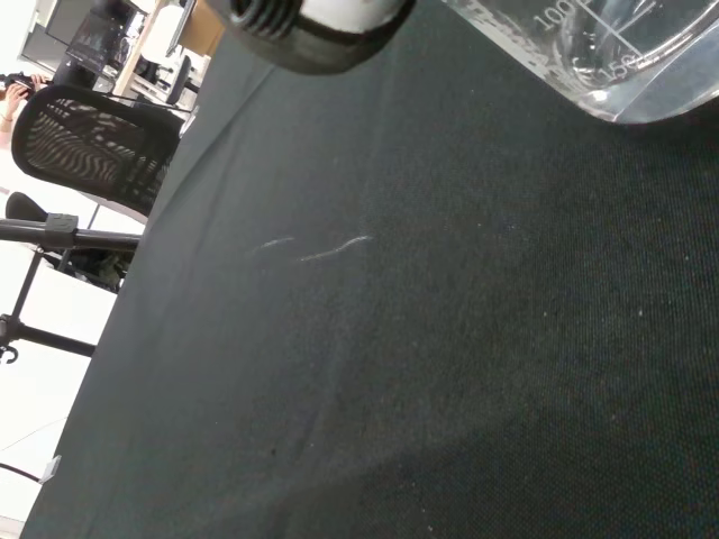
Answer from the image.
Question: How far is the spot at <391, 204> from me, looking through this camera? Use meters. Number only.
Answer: 0.242

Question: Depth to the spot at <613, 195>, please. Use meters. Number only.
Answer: 0.149

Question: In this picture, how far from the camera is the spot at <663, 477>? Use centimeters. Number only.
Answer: 11.1

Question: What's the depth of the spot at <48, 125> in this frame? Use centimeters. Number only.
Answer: 195.2

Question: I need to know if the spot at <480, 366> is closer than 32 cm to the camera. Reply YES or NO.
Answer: YES

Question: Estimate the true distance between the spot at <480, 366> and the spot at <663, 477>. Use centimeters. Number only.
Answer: 5.5

